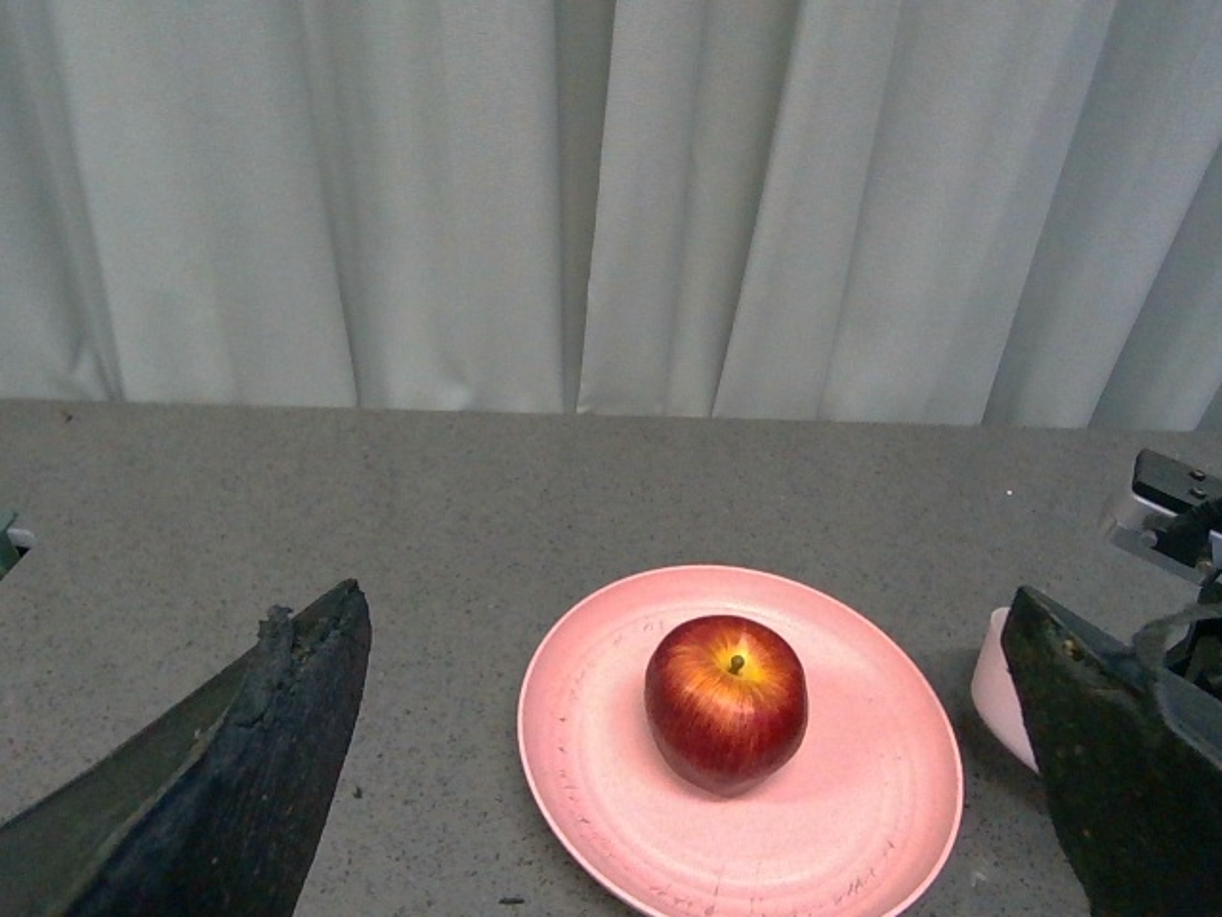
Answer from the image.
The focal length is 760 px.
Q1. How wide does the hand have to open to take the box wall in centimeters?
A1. Not in this picture

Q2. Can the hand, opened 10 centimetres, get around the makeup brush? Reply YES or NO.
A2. Not in this picture

